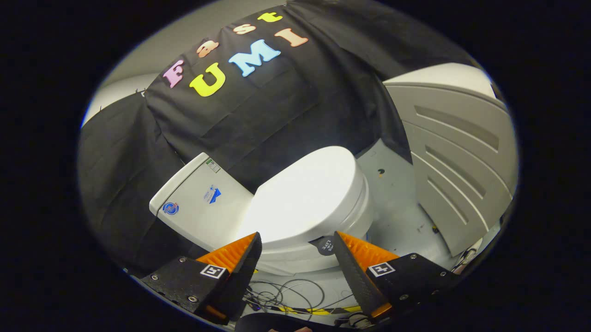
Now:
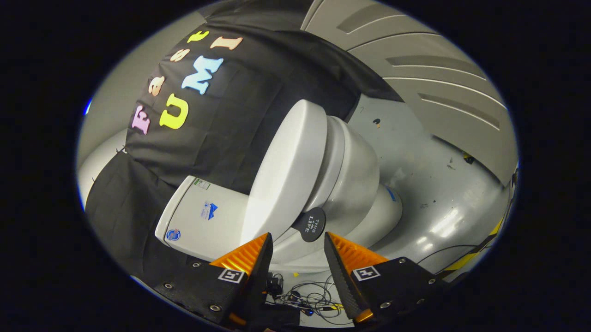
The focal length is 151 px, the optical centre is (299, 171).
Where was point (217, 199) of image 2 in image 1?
[223, 186]
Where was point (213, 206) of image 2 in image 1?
[217, 192]
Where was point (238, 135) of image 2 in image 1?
[257, 129]
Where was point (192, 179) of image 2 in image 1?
[205, 157]
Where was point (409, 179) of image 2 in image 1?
[384, 228]
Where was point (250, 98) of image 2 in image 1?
[285, 101]
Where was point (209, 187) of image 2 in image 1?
[219, 171]
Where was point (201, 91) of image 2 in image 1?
[244, 73]
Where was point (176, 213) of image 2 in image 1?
[180, 187]
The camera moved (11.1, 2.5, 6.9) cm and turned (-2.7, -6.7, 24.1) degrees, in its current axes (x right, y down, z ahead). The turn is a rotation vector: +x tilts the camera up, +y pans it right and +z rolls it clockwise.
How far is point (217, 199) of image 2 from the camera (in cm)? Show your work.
Same point in image 1: (223, 186)
Lens distortion: too large to triangulate
Depth ~ 48.2 cm
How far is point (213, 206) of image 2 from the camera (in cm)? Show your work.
Same point in image 1: (217, 192)
Lens distortion: too large to triangulate
Depth ~ 44.7 cm
